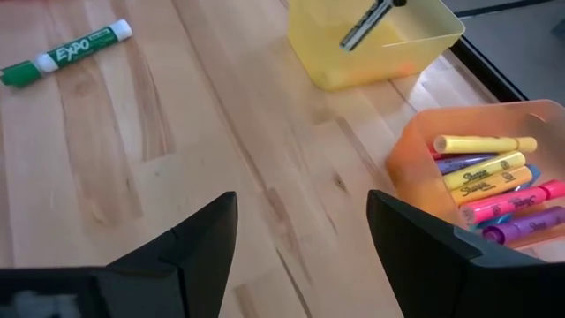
Sideways move to line up with the green Expo marker, please.
left: 0.250 m
In the wrist camera, up or down from the end effector centerline, how far is the green Expo marker?
up: 0.034 m
0.33 m forward along the gripper axis — would that still leave it short of the green Expo marker? True or false?
false
